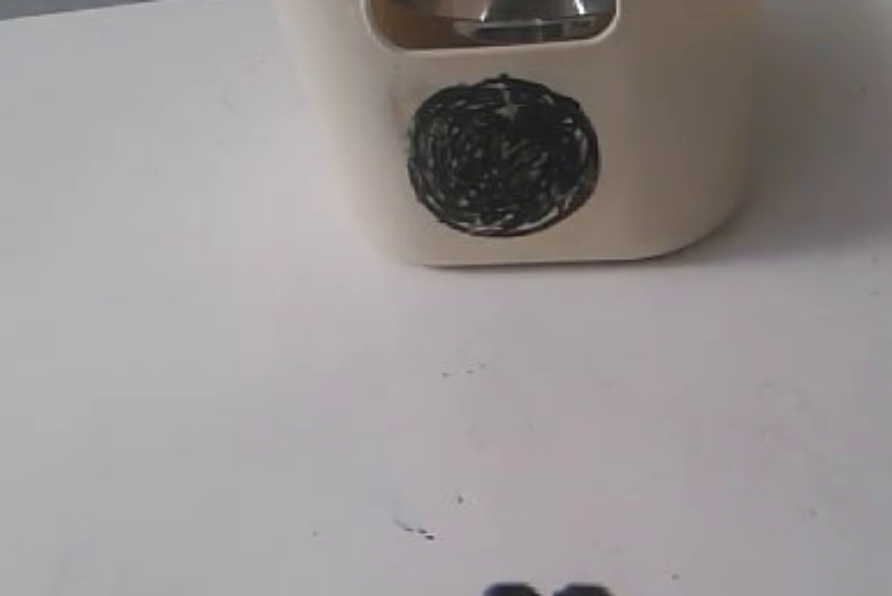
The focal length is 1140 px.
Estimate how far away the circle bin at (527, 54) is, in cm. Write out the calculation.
Real span ≈ 15.4 cm
Opposite edges: (297, 61), (751, 61)
Apparent span = 751 - 297 = 454 px
Depth = focal length * real span / apparent span = 1140 * 15.4 / 454 = 38.7 cm
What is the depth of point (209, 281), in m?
0.451
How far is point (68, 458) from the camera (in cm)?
37.6
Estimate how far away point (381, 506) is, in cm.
34.1
